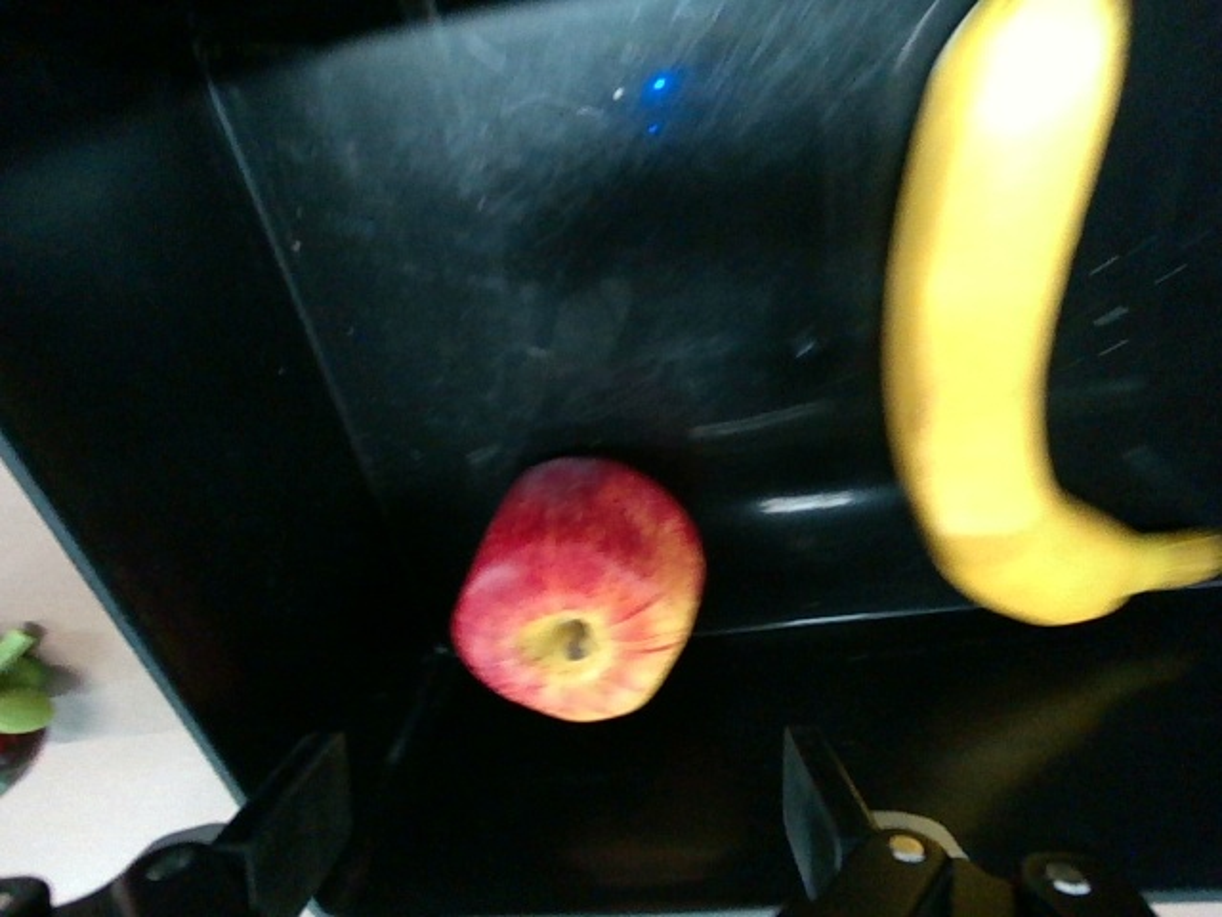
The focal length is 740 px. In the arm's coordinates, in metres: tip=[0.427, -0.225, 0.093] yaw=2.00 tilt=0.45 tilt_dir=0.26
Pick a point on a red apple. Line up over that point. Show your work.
Red apple: pixel (581, 591)
Going straight down, the gripper lands at: (587, 633)
Gap right in the image ≈ -0.001 m
Gap up in the image ≈ 0.014 m
Image right, in the arm's axes = (cos(yaw), sin(yaw)) = (cos(2.00), sin(2.00)) = (-0.416, 0.909)
Image up, in the arm's axes = (-sin(yaw), cos(yaw)) = (-0.909, -0.416)
Move = gap right × image right + gap up × image up = -0.001 × (-0.416, 0.909) + 0.014 × (-0.909, -0.416) = (-0.012, -0.007) m
New position = tip + move = (0.427, -0.225) + (-0.012, -0.007) = (0.415, -0.232) m
Distance to move = √((-0.012)² + (-0.007)²) = 0.014 m
Lined up to begin with (within 0.02 m)? 0.014 < 0.02, so yes
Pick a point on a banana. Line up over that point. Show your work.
Banana: pixel (993, 325)
Going straight down, the gripper lands at: (587, 633)
Gap right in the image ≈ 0.097 m
Gap up in the image ≈ 0.075 m
Image right, in the arm's axes = (cos(yaw), sin(yaw)) = (cos(2.00), sin(2.00)) = (-0.416, 0.909)
Image up, in the arm's axes = (-sin(yaw), cos(yaw)) = (-0.909, -0.416)
Move = gap right × image right + gap up × image up = 0.097 × (-0.416, 0.909) + 0.075 × (-0.909, -0.416) = (-0.109, 0.057) m
New position = tip + move = (0.427, -0.225) + (-0.109, 0.057) = (0.318, -0.168) m
Distance to move = √((-0.109)² + 0.057²) = 0.123 m
Lined up to begin with (within 0.02 m)? 0.123 ≥ 0.02, so no
